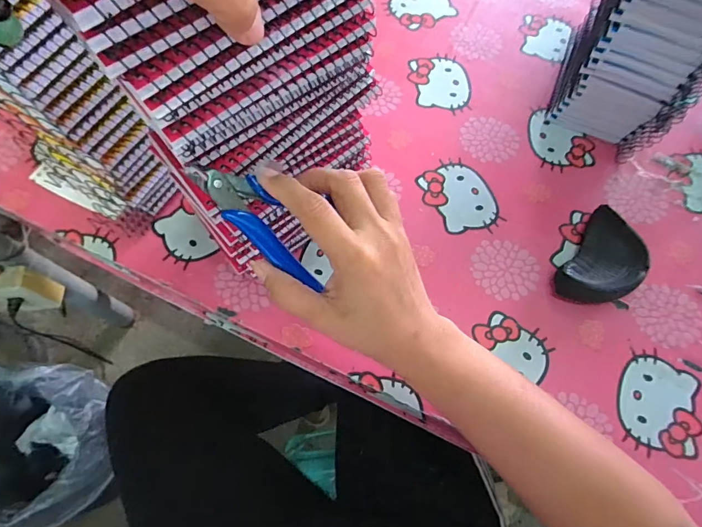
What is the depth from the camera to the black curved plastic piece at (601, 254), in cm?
41.0
